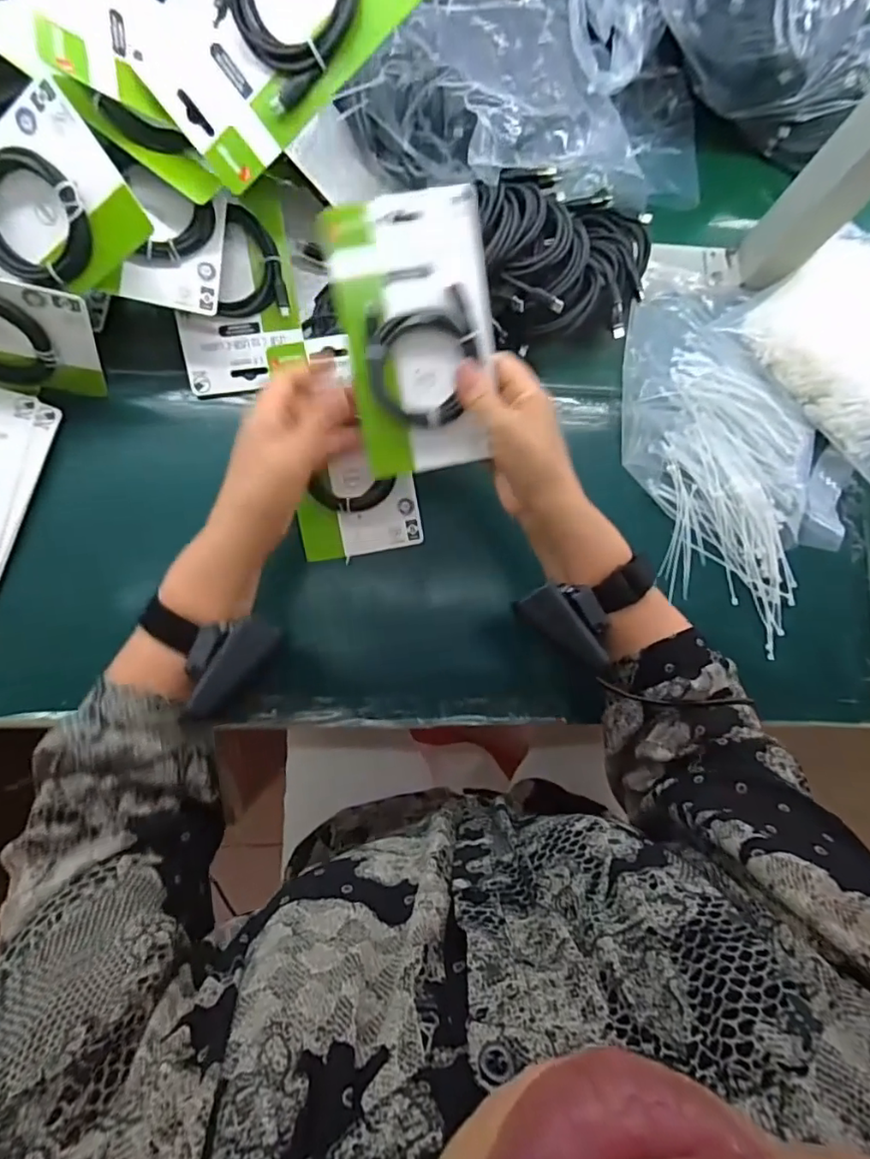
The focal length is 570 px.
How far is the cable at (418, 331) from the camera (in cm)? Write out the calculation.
Edge pixels: (396, 193), (438, 469)
Physical size ≈ 19.5 cm
Size in pixels = √((438 - 396)² + (469 - 193)²) = 279 px
Distance from the camera = focal length × physical size / size in pixels = 570 × 19.5 / 279 = 39.8 cm
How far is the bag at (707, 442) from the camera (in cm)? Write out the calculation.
Edge pixels: (652, 273), (770, 659)
Physical size ≈ 36.3 cm
Size in pixels = √((770 - 652)² + (659 - 273)²) = 404 px
Distance from the camera = focal length × physical size / size in pixels = 570 × 36.3 / 404 = 51.2 cm
